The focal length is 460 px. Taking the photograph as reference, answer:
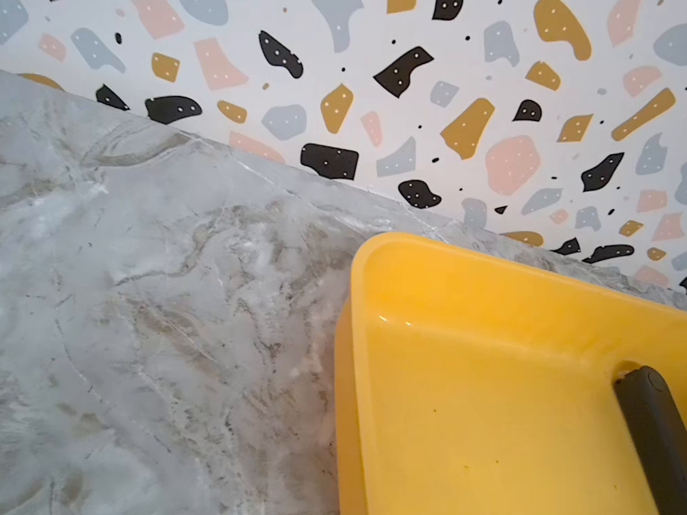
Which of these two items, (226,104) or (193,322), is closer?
(193,322)

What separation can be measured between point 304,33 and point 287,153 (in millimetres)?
98

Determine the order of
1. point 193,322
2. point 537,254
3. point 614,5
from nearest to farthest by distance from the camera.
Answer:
point 193,322 < point 614,5 < point 537,254

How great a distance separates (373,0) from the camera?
36.8cm

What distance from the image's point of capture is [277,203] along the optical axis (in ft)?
1.286

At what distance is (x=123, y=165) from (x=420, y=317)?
9.94 inches

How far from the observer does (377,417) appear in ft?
0.952

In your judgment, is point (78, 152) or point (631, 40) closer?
point (78, 152)

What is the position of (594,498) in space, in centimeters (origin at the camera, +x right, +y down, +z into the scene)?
(17.8, 16.3, 32.2)

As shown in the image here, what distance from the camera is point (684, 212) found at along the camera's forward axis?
1.760ft

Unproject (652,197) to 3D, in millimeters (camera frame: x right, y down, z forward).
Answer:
(318, -53, 518)

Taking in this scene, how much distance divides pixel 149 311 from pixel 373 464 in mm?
169

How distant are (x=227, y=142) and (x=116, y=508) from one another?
0.309 meters

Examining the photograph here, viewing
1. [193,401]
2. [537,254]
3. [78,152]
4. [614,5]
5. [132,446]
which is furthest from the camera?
[537,254]

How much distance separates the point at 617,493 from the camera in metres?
0.334

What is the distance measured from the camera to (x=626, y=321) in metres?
0.389

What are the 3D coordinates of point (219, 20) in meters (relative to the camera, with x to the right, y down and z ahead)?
(-0.096, -0.164, 0.365)

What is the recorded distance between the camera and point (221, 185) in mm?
380

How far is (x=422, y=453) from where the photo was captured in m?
0.288

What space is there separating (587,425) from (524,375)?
0.060 m

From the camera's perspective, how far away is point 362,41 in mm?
384

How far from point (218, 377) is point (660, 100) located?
43.2cm

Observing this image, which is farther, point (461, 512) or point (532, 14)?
point (532, 14)
